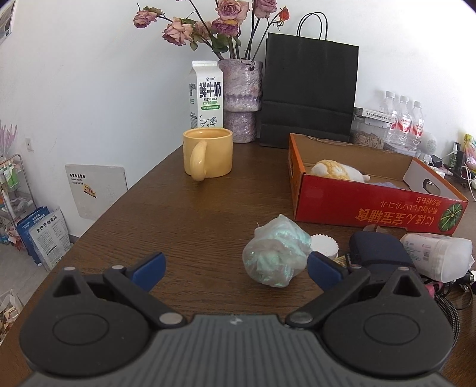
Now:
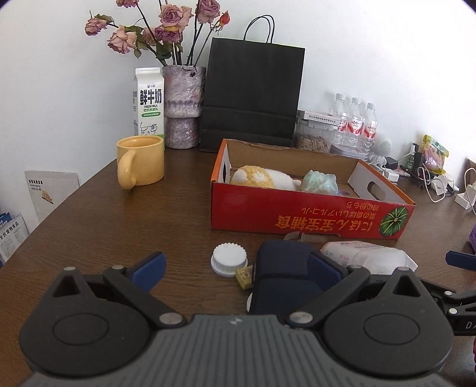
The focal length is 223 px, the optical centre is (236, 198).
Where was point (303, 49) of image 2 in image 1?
[356, 47]
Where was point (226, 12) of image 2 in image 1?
[285, 8]
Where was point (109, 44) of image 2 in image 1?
[164, 35]
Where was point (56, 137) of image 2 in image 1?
[100, 131]
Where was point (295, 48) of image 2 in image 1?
[350, 46]
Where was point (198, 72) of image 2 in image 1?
[256, 66]
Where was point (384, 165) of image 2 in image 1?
[430, 163]
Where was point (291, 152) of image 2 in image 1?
[354, 148]
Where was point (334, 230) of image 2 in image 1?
[403, 224]
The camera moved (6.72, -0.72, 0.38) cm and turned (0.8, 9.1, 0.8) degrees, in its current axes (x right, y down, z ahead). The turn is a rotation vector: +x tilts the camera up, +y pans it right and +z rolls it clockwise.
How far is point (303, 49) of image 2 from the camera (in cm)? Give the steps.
Match in image 1: (356, 47)
Lens distortion: too large to triangulate
Depth ≈ 46.8 cm
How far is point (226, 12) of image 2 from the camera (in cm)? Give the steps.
Match in image 1: (285, 8)
Lens distortion: too large to triangulate
Depth ≈ 36.0 cm
